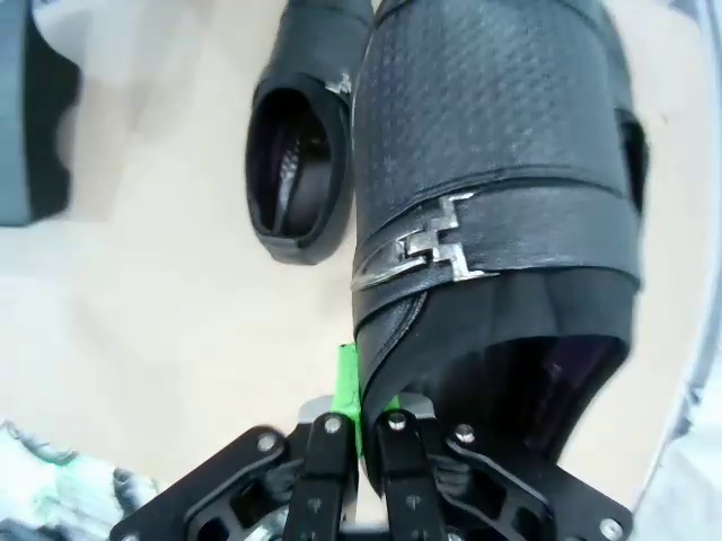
Quick one: depth of the spot at pixel column 316, row 285, in inches? Roughly is fine. Use a full sentence.
As far as I can tell, the spot at pixel column 316, row 285 is 14in from the camera.

So how much further back is the spot at pixel column 179, row 56 than the black buckled shoe at column 486, row 170, then, in inches? Roughly is fine. Use a full sentence.
Taking the black buckled shoe at column 486, row 170 as the reference, the spot at pixel column 179, row 56 is farther away by 9in.

Find the depth of the spot at pixel column 301, row 52. (Unit: inches) Roughly is fine. Use a full sentence.
Measured from the camera, the spot at pixel column 301, row 52 is 10in away.

what depth is the spot at pixel column 271, row 20 at
(Unit: inches) Roughly is fine. Use a full sentence.
The range from the camera to the spot at pixel column 271, row 20 is 13in.

Guess how far the spot at pixel column 207, row 99 is from the lens. (Unit: inches) Roughly is fine. Use a full sentence.
From the lens, the spot at pixel column 207, row 99 is about 13in away.

i need the depth for the spot at pixel column 265, row 239
(Unit: inches) Roughly is fine. Use a full sentence.
In camera coordinates, the spot at pixel column 265, row 239 has a depth of 10in.

